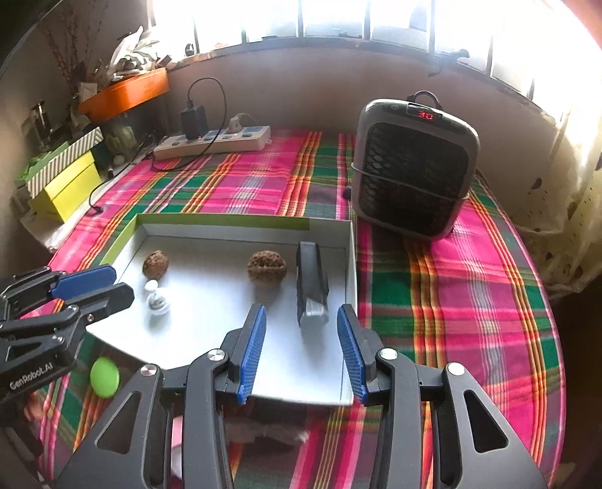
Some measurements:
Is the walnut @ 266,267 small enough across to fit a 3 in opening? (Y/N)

Y

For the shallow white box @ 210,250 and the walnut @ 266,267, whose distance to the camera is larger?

The farther one is the shallow white box.

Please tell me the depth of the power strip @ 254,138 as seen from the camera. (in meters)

It's about 0.371 m away.

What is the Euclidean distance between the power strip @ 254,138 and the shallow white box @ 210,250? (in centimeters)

Approximately 24.9 cm.

